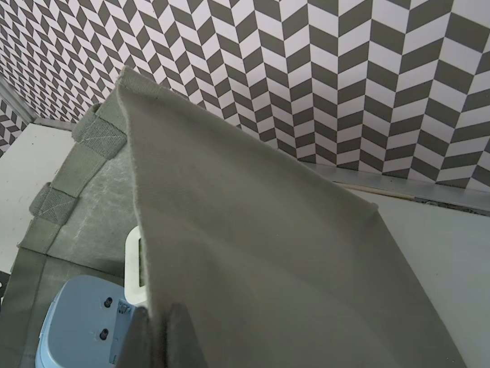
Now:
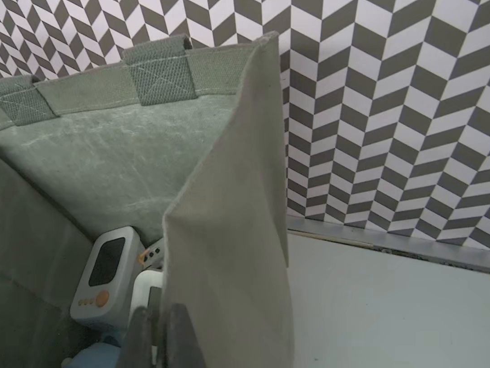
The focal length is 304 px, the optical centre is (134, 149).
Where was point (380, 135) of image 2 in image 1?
[420, 58]
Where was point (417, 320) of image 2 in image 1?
[458, 279]
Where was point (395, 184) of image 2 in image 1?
[443, 121]
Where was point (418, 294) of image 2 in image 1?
[465, 251]
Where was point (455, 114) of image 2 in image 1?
out of view
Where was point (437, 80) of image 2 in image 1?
out of view
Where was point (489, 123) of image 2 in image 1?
out of view
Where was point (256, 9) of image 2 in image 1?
out of view
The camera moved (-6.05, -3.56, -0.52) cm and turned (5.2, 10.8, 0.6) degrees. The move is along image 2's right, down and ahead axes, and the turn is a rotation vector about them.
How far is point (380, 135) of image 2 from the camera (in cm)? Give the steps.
Same point in image 1: (420, 58)
Lens distortion: small, but non-square pixels can throw off triangulation
Estimated depth ≈ 30.6 cm
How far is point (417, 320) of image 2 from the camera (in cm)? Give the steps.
Same point in image 1: (458, 279)
Lens distortion: small, but non-square pixels can throw off triangulation
Estimated depth ≈ 33.2 cm
